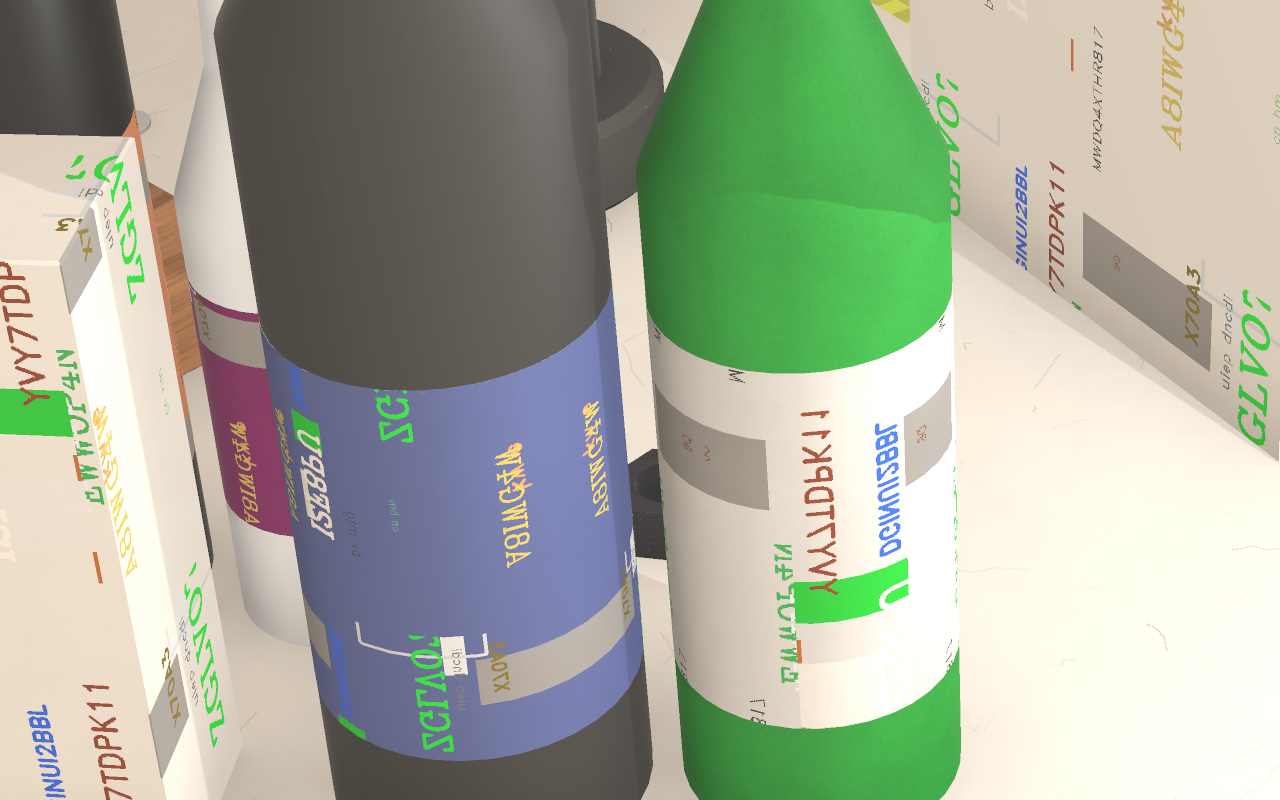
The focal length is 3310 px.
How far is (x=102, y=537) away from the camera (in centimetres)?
80.9

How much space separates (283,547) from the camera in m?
0.939

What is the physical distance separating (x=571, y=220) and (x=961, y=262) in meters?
0.346

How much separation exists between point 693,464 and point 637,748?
0.101 meters

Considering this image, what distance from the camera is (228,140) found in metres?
0.875

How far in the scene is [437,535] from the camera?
80.9cm

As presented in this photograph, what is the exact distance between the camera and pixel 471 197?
75.8cm

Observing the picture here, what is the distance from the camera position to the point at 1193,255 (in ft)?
3.289

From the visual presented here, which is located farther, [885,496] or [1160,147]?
[1160,147]

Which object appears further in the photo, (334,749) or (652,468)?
(652,468)

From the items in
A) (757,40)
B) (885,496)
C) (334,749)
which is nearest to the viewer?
(757,40)

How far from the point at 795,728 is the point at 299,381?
160 mm

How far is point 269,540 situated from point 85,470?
0.146 metres

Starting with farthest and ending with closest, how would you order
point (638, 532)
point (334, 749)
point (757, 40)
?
point (638, 532) > point (334, 749) > point (757, 40)

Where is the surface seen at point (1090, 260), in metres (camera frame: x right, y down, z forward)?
(0.144, -0.045, 1.058)

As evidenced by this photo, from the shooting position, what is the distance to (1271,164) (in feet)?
3.116

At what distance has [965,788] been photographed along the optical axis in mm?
887

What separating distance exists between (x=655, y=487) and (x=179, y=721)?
190mm

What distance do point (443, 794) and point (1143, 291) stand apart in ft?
1.004

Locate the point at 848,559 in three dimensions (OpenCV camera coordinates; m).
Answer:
(0.052, 0.040, 0.821)

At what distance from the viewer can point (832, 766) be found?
2.813 feet

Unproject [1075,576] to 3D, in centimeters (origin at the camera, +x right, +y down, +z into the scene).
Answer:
(12.6, 5.1, 96.0)

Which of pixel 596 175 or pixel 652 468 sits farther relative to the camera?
pixel 652 468
